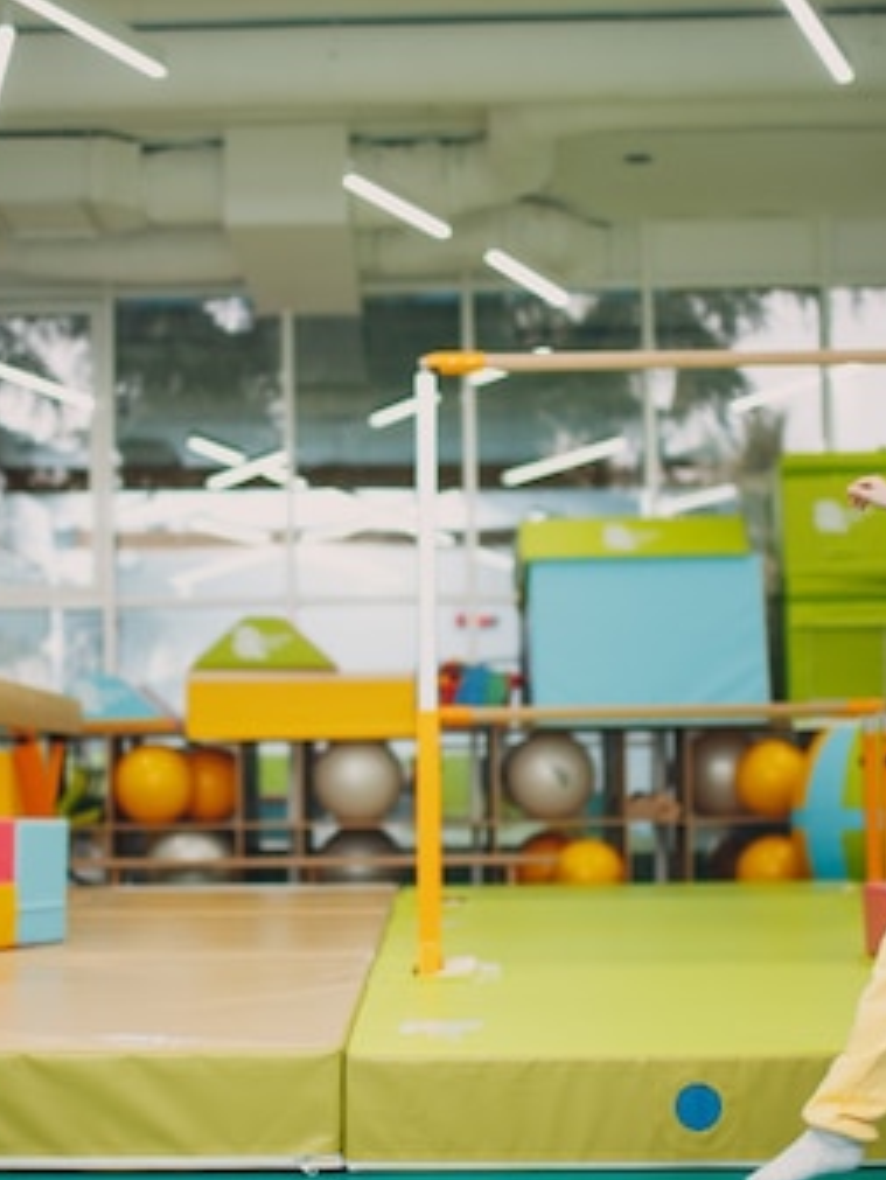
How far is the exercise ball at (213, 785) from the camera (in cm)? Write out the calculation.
Edges: (213, 747), (213, 823)
True span ~ 39.1 cm
Apparent span = 823 - 747 = 76 px
Focal length ~ 1750 px
Depth = focal length * true span / apparent span = 1750 * 39.1 / 76 = 900.3 cm
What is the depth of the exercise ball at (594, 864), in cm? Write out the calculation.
Edges: (556, 862), (624, 861)
True span ~ 33.5 cm
Apparent span = sqrt((624 - 556)**2 + (862 - 861)**2) = 68 px
Depth = focal length * true span / apparent span = 1750 * 33.5 / 68 = 862.1 cm
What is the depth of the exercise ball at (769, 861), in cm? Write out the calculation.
Edges: (734, 862), (805, 862)
True span ~ 34.4 cm
Apparent span = 805 - 734 = 71 px
Depth = focal length * true span / apparent span = 1750 * 34.4 / 71 = 847.9 cm
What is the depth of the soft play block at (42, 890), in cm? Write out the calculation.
Edges: (42, 819), (42, 944)
True span ~ 37.8 cm
Apparent span = 944 - 819 = 125 px
Depth = focal length * true span / apparent span = 1750 * 37.8 / 125 = 529.2 cm
